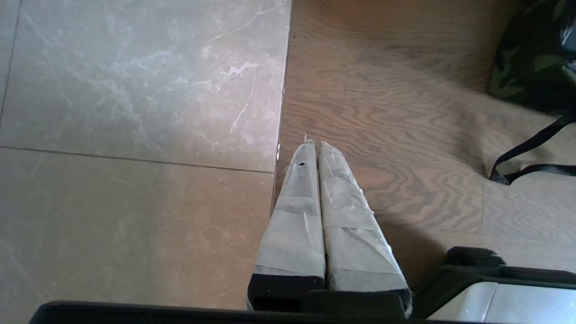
[request] Distance from camera to pixel 233,175: does it exceed 50 inches? Write 1 for yes and 0 for no.
[reply] 0
[request] Distance from camera to pixel 528,203: does it exceed 15 inches? Write 1 for yes and 0 for no.
[reply] 1
[request] Distance from camera to pixel 275,139: does it exceed 10 inches? Write 1 for yes and 0 for no.
[reply] 1
[request] Distance from camera to pixel 73,36: does it exceed 60 inches? Write 1 for yes and 0 for no.
[reply] 0
[request] Distance from camera to pixel 183,157: does it exceed 46 inches? Write 1 for yes and 0 for no.
[reply] 0
[request] Distance from camera to pixel 523,18: does it exceed 40 inches? Write 1 for yes and 0 for no.
[reply] 0
